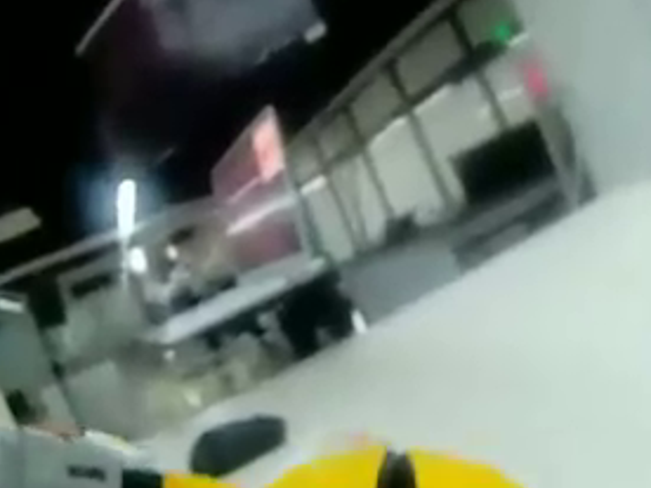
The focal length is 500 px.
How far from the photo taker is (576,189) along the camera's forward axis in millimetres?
2973

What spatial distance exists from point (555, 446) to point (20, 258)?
4767mm

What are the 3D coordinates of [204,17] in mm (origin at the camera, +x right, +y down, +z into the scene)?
(-209, -370, 747)

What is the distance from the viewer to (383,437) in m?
0.378

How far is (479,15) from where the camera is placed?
12.599 feet

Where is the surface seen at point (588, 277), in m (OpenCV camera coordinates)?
(0.322, 0.044, 0.551)

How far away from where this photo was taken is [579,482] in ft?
0.672

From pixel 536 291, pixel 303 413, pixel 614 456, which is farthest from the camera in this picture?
pixel 536 291

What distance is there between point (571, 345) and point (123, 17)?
0.945m

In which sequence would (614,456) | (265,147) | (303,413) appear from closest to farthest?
(614,456)
(303,413)
(265,147)

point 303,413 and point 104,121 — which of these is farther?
point 104,121

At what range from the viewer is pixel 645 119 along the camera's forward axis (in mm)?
2512

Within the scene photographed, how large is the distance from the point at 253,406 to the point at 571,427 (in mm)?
462

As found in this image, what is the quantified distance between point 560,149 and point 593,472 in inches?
127.72

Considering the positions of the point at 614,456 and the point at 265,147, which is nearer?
the point at 614,456

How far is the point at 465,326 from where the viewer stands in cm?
60.0

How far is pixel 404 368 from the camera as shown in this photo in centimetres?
53.6

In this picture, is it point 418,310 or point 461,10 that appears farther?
point 461,10

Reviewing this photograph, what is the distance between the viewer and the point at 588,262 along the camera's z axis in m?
0.617

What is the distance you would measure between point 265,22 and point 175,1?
0.721ft

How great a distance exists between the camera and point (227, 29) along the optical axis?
0.728 m

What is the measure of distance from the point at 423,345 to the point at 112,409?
378.6cm

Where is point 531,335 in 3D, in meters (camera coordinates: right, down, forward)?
(0.201, 0.093, 0.453)
